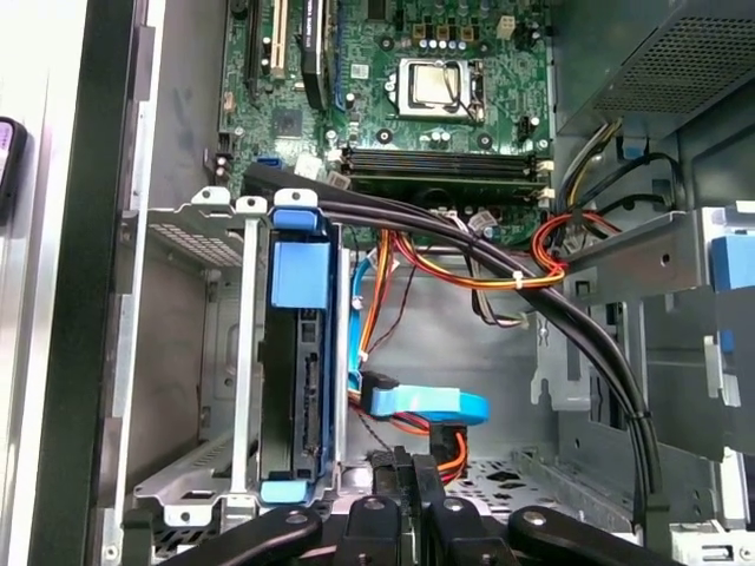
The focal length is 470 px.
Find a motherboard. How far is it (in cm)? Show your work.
Position in the image: (413, 100)
Endpoints: (220, 122), (549, 122)
Size in the image = 549 - 220 = 329 px
True size ≈ 24.5 cm
Distance = focal length · true size / size in the image = 470 · 24.5 / 329 = 35.0 cm
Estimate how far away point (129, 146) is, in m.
0.176
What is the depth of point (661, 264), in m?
0.219
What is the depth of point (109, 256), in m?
0.166
